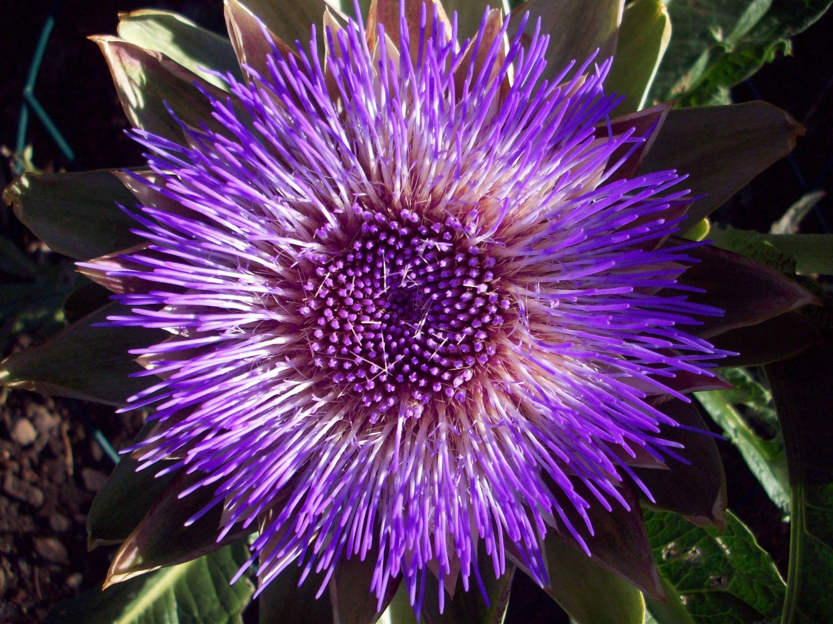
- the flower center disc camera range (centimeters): 21.6
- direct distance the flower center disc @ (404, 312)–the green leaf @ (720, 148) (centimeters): 7.3
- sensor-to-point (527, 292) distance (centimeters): 20.6
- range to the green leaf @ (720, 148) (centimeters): 21.4
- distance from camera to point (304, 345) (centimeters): 21.9
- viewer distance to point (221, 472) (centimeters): 19.8
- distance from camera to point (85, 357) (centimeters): 22.4
